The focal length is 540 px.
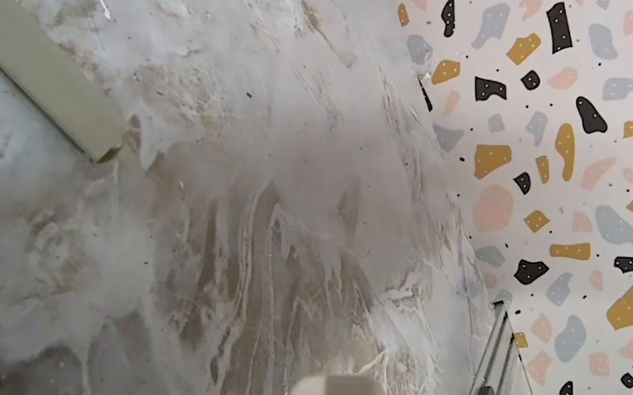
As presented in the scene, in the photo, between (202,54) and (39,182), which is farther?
(202,54)

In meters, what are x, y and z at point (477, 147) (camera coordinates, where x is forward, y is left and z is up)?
(0.716, -0.217, 0.059)

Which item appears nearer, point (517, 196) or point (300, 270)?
point (300, 270)

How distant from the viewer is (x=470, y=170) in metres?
0.724

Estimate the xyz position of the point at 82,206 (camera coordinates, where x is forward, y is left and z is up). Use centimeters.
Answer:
(19.3, 7.9, -0.4)

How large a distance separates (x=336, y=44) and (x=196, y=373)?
304 mm

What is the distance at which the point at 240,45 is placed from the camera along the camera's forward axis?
31.9cm

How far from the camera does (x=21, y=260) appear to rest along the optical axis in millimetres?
169

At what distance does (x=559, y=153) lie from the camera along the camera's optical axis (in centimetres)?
67.8

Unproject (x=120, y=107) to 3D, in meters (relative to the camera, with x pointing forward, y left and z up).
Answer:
(0.224, 0.076, 0.032)

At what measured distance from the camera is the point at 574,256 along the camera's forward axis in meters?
0.685

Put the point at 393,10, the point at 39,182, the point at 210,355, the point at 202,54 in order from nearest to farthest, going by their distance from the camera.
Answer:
the point at 39,182 → the point at 210,355 → the point at 202,54 → the point at 393,10

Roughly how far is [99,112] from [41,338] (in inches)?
3.07

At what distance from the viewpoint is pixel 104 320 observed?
18.6cm

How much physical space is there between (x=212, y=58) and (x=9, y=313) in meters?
0.164

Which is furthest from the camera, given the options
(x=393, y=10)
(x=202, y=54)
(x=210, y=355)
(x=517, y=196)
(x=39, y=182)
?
(x=517, y=196)

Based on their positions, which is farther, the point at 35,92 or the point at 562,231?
the point at 562,231

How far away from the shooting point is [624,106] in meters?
0.643

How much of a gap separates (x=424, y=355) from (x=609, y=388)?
1.421ft

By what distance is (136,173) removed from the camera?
0.721 ft

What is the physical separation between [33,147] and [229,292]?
3.78 inches

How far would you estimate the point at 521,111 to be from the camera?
690 millimetres

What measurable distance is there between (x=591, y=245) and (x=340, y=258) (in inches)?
18.72
